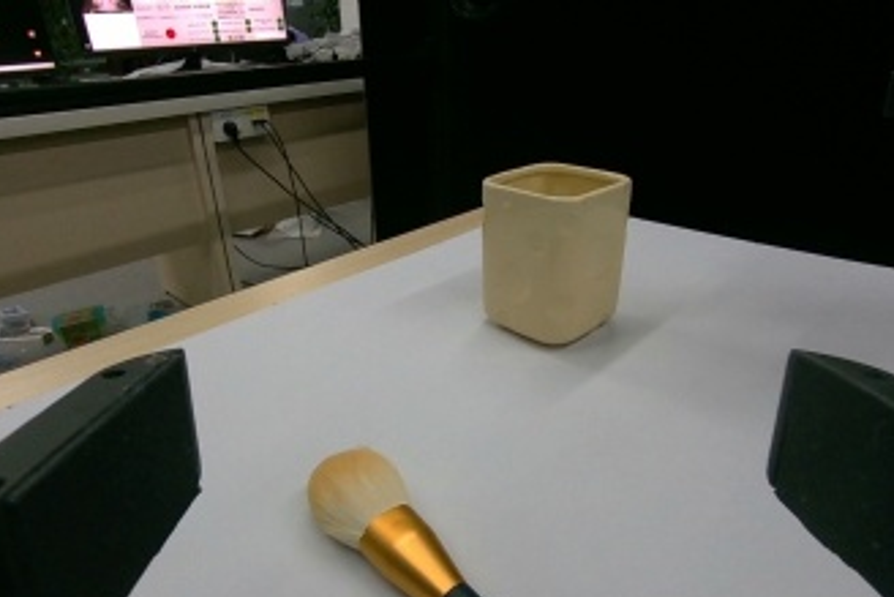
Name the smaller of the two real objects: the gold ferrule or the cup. The gold ferrule
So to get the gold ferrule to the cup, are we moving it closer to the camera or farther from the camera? Farther
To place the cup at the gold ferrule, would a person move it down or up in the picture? Down
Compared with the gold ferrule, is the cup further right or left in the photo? Right
